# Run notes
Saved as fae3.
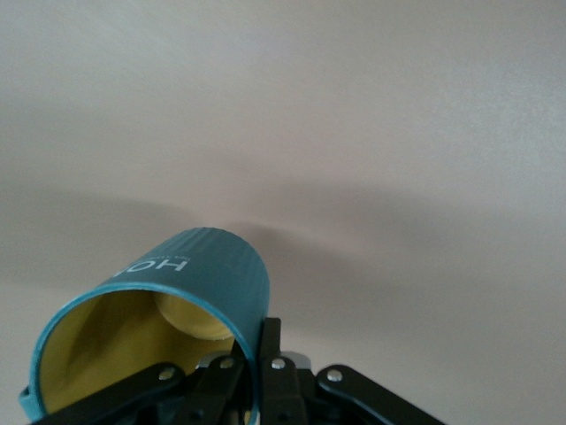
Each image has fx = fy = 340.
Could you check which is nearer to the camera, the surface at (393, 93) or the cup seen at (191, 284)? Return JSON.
{"answer": "cup seen at (191, 284)"}
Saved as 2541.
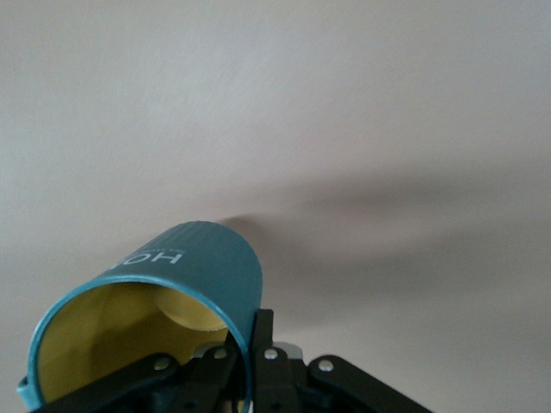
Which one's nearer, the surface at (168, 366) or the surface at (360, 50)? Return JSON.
{"answer": "surface at (168, 366)"}
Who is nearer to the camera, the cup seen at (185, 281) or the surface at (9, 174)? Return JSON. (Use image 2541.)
{"answer": "cup seen at (185, 281)"}
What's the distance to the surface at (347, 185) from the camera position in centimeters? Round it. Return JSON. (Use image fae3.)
{"answer_cm": 28}
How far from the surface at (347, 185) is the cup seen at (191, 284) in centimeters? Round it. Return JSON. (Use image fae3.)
{"answer_cm": 19}
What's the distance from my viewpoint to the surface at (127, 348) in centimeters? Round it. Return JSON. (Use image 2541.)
{"answer_cm": 18}
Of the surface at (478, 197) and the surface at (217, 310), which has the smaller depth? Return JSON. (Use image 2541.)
{"answer": "surface at (217, 310)"}
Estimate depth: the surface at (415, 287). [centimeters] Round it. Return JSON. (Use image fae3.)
{"answer_cm": 31}
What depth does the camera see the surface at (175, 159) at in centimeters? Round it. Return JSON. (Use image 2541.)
{"answer_cm": 26}
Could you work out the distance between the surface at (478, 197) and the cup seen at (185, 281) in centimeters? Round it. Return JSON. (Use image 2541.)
{"answer_cm": 22}
